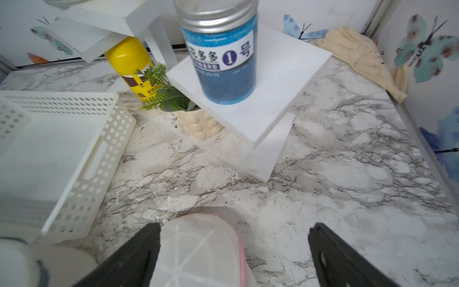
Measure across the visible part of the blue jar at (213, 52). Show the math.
Physical span: about 5.6 cm
Opposite edges: (188, 52), (256, 52)
Span in pixels = 256 - 188 = 68 px
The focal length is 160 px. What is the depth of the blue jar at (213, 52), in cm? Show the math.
Distance from the camera = focal length * physical span / span in pixels = 160 * 5.6 / 68 = 13.2 cm
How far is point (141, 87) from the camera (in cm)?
35.0
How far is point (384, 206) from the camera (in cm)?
25.8
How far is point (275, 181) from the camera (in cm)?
29.2
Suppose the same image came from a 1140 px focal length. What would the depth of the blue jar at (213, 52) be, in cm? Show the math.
Distance from the camera = focal length * physical span / span in pixels = 1140 * 5.6 / 68 = 93.9 cm
